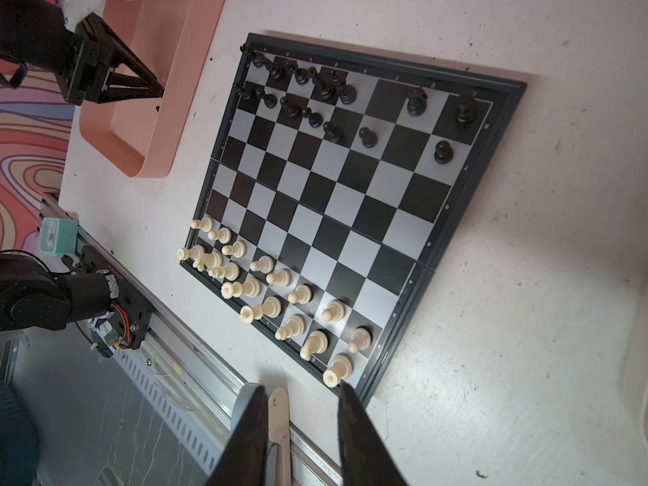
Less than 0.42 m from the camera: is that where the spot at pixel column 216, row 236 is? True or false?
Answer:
true
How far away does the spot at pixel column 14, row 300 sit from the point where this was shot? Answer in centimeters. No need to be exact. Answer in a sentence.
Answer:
From the lens, the spot at pixel column 14, row 300 is about 29 cm away.
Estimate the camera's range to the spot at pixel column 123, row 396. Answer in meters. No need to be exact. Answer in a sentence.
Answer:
Measured from the camera, the spot at pixel column 123, row 396 is 0.41 m away.
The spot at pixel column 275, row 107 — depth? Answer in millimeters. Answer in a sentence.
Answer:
The spot at pixel column 275, row 107 appears at a camera distance of 268 mm.
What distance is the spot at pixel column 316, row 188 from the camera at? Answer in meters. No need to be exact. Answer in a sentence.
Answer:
From the viewpoint of this photo, the spot at pixel column 316, row 188 is 0.25 m away.
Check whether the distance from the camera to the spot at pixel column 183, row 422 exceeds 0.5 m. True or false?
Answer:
false
